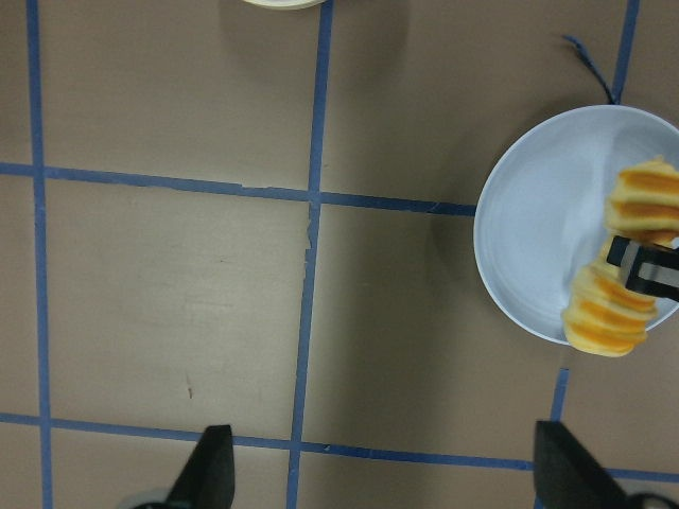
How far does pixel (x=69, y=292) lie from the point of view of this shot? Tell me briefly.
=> The camera's distance to pixel (x=69, y=292) comes out to 445 millimeters.
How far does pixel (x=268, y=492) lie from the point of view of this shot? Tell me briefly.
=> The camera's distance to pixel (x=268, y=492) comes out to 481 millimeters.
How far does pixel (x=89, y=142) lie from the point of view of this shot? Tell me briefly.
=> The camera's distance to pixel (x=89, y=142) comes out to 419 millimeters.
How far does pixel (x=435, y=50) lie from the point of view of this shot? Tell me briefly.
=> The camera's distance to pixel (x=435, y=50) comes out to 402 millimeters.
